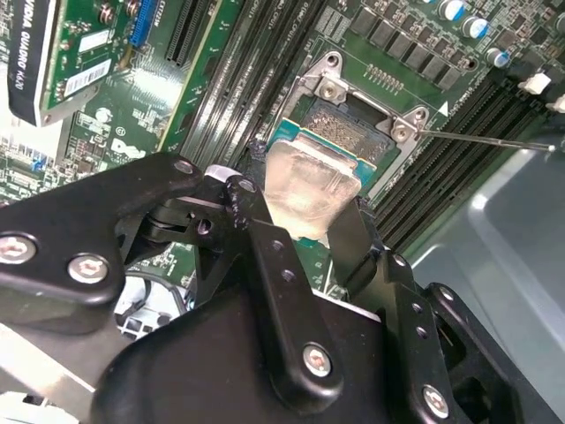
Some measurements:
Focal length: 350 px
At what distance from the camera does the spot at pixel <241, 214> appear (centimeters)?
It's about 9.8 cm away.
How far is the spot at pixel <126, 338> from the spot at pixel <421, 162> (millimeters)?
It's about 180 mm.
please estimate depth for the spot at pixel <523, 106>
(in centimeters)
18.0 cm or so.
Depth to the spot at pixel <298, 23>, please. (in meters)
It's 0.161 m away.
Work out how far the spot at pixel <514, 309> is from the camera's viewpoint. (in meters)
Approximately 0.165 m.
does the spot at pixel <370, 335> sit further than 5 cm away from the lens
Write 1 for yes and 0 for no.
1
